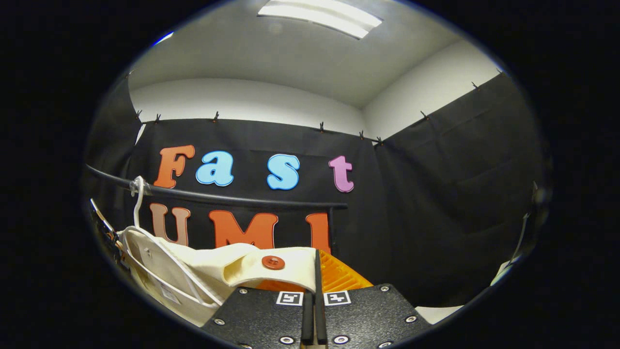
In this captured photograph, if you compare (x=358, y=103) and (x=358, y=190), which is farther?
(x=358, y=103)

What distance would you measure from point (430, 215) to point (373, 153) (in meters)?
0.76

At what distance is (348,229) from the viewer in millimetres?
958

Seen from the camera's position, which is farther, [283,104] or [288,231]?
[283,104]

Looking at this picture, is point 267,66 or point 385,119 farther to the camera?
point 385,119

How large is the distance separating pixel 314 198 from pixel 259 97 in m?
1.41

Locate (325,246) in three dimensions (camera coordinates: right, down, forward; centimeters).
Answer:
(8.9, 48.7, 88.1)

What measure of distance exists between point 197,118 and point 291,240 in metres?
1.13

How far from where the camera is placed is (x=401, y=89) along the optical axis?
1322 mm

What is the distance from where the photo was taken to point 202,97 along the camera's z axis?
3.772 feet

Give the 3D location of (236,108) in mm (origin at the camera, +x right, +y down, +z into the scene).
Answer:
(-763, -812, 1310)

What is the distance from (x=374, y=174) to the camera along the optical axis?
3.904 ft

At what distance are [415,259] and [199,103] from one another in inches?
99.43

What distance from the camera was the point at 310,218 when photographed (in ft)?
2.99

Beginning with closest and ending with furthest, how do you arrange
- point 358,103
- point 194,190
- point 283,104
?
point 194,190 < point 283,104 < point 358,103

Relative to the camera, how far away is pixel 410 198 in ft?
3.29

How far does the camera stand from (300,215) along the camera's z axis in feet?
2.97

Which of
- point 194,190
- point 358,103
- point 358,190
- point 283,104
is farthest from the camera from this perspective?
point 358,103

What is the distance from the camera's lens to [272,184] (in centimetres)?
88.3

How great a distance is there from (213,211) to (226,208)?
8.2 centimetres

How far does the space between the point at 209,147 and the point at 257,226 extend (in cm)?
63.0

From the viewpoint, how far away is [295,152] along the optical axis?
100.0 centimetres

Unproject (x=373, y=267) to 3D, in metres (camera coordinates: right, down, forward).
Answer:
(0.465, 0.756, 0.917)
